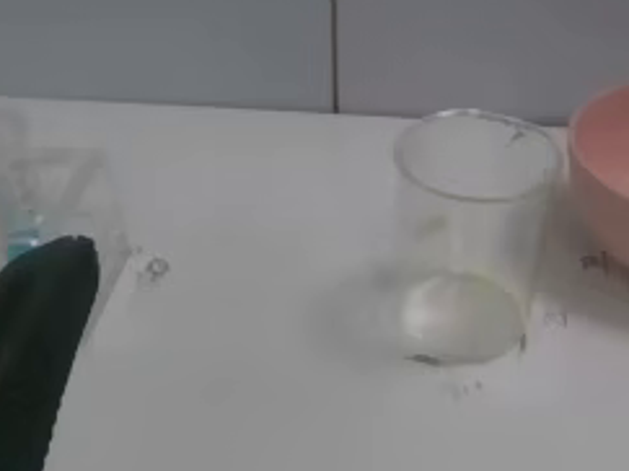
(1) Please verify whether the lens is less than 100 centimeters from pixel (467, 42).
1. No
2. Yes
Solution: 2.
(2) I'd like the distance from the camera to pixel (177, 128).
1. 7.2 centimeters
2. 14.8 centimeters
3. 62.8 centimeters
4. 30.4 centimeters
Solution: 3.
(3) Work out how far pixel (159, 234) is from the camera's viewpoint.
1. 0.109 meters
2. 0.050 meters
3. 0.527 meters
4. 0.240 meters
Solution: 3.
